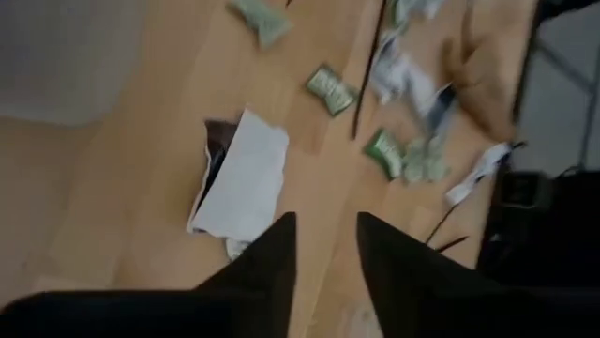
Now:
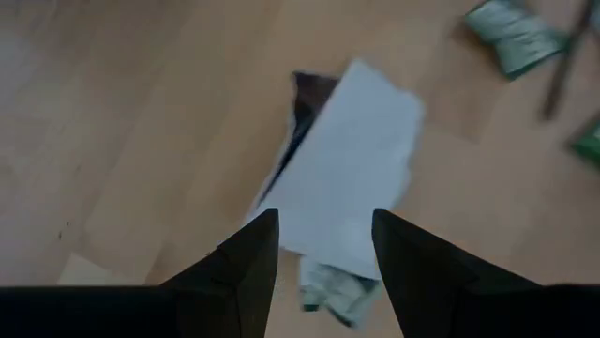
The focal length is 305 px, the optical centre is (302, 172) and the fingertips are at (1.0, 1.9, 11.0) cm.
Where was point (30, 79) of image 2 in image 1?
out of view
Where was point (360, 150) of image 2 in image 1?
[254, 168]
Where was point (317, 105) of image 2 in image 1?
[225, 142]
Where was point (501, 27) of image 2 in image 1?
[326, 87]
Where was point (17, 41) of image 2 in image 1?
out of view
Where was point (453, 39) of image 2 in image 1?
[301, 95]
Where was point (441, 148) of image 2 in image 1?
[299, 160]
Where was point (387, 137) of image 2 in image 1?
[269, 158]
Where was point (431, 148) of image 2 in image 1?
[294, 161]
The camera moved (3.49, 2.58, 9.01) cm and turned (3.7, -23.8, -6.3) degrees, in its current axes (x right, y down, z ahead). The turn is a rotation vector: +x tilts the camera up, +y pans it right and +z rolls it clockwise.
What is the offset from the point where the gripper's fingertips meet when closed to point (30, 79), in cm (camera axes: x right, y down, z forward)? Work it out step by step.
Same point in image 1: out of view, so can't triangulate
Depth by eye ≈ 16.4 cm
Right of the camera ≈ -14.8 cm
Down from the camera ≈ -5.1 cm
From the fingertips = (right, down, depth) - fingertips = (-14.8, -5.1, 16.4) - (1.0, 1.9, 11.0) = (-15.8, -7.0, 5.4) cm
Would closing now pinch that exact spot? no
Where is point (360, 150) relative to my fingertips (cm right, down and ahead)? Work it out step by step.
Same point in image 1: (254, 168)
Lens distortion: small
Without the rotation = (254, 168) rotated by (-3.7, 23.8, 6.3) degrees = (382, 190)
Shift in y = 190 - 150 = 40 px
Pixels from centre = 190 - 172 = 18 px
Depth = (focal length · move down - pixels from centre · move ahead) / shift = (305 · 2.58 - 18 · 9.01) / 40 = (786.9 - 162.18) / 40 = 624.72 / 40 = 15.6 cm
Right of the camera = (x - centre x) · depth / focal length = (360 - 302) · 15.6 / 305 = 3.0 cm
Down from the camera = (y - centre y) · depth / focal length = (150 - 172) · 15.6 / 305 = -1.1 cm
From the fingertips = (right, down, depth) - fingertips = (3.0, -1.1, 15.6) - (1.0, 1.9, 11.0) = (2.0, -3.0, 4.6) cm
Would closing now pinch that exact spot? no
